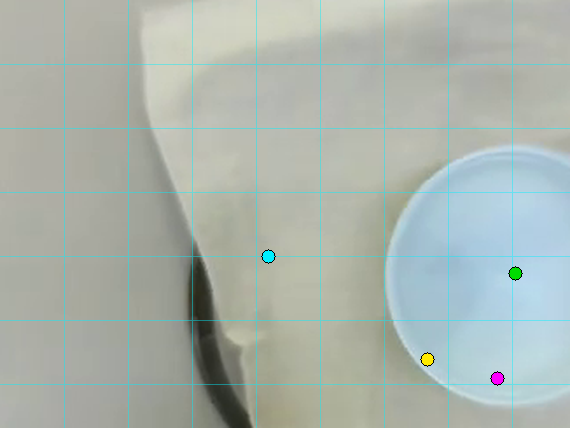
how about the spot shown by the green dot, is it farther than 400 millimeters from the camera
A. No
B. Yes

A.

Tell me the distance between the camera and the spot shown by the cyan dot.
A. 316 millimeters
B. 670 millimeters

A.

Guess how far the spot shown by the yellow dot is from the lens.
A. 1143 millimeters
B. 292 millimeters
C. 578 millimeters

B.

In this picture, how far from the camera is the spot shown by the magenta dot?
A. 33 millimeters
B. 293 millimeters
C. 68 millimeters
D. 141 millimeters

B.

